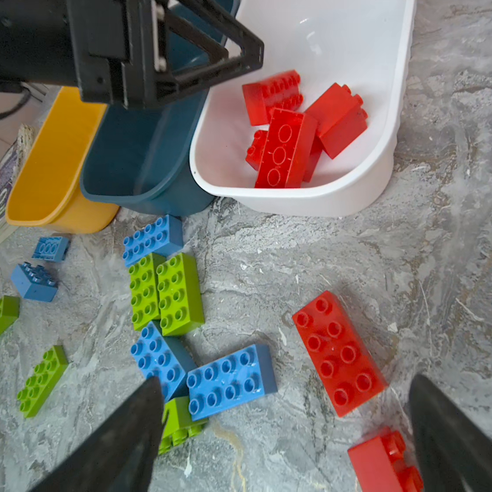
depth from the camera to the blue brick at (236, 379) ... 0.209 m
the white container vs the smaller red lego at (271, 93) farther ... The white container
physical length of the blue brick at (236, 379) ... 0.066 m
